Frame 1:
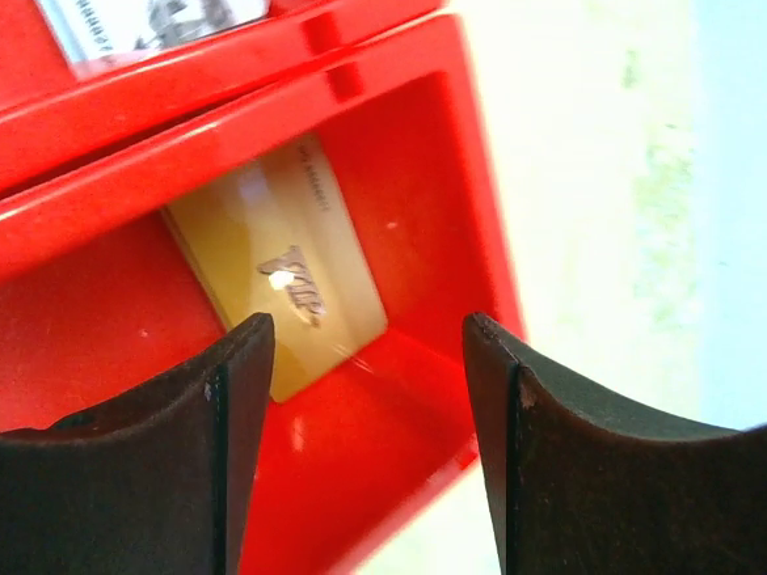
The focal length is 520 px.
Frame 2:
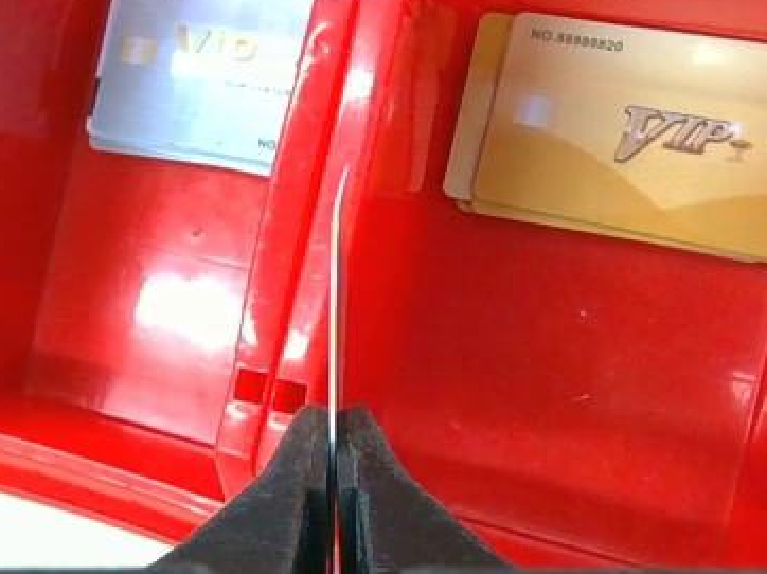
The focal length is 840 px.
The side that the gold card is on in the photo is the right.
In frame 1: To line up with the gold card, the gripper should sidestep left.
